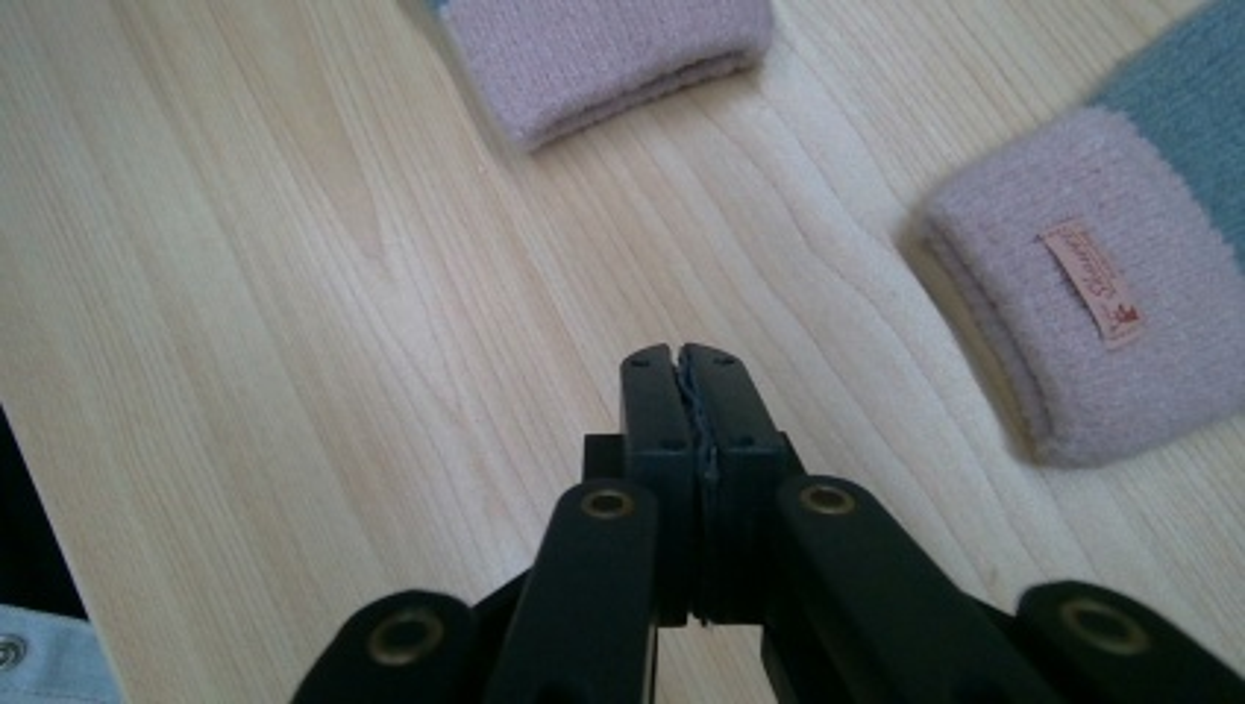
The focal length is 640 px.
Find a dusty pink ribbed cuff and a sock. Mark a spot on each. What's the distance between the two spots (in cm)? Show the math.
Dusty pink ribbed cuff: pixel (568, 60), depth: about 17.0 cm
Sock: pixel (1087, 230), depth: about 16.1 cm
Gap across the image: about 14.1 cm
Depth gap = 17.0 - 16.1 = 0.9 cm
Straight-line distance = sqrt(gap across the image^2 + depth gap^2) = sqrt(14.1^2 + 0.9^2) = 14.1 cm
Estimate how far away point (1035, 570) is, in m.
0.160
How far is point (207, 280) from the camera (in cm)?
18.8
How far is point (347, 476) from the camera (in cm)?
17.7
